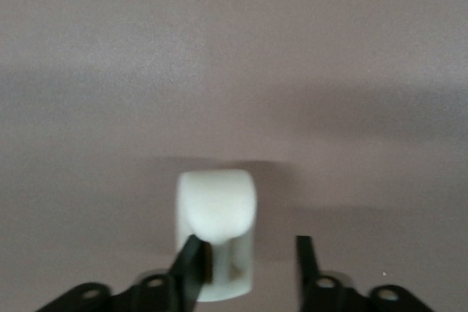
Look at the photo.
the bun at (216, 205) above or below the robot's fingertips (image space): Above.
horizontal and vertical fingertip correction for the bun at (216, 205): Left by 0.5 inches and up by 1.4 inches.
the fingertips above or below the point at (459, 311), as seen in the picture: Above.
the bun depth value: 5.7 inches.
